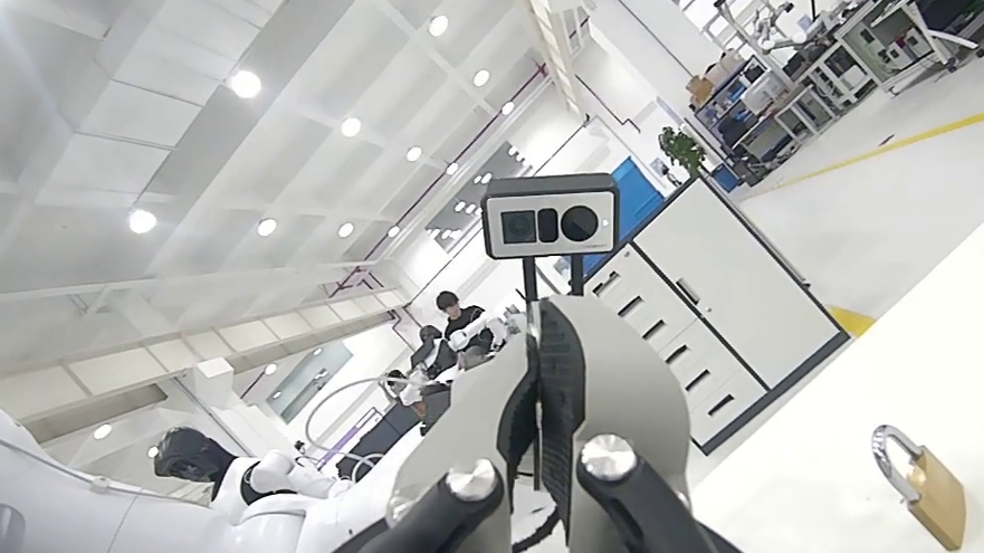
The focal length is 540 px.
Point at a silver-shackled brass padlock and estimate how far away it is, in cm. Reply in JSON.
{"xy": [920, 486], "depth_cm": 26.6}
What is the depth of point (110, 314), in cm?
423.7
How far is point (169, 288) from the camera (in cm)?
454.8
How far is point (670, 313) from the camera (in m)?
2.33
